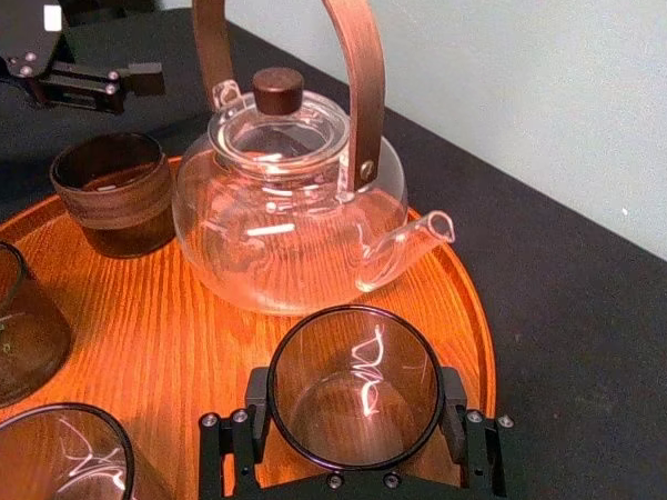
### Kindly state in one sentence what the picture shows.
The picture shows a black gripper positioned around a tinted glass cup, with a transparent teapot and other cups on a round wooden tray.

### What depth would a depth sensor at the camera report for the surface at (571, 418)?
0.220 m.

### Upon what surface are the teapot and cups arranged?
They are arranged on a round, orange-brown wooden tray set on a black surface.

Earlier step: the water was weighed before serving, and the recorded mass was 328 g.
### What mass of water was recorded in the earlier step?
328 g

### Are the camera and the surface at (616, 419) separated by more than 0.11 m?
Yep.

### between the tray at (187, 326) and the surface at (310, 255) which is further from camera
The tray at (187, 326).

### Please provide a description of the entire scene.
A clear glass teapot with a brown arched handle and a dark lid knob stands on a round wooden tray, surrounded by several dark tinted glass cups, one of which has a brown band. In the foreground, the black jaws of a gripper are positioned on either side of one cup. The tray rests on a black surface beside a pale wall, and part of another black mechanical device is visible at the upper left.

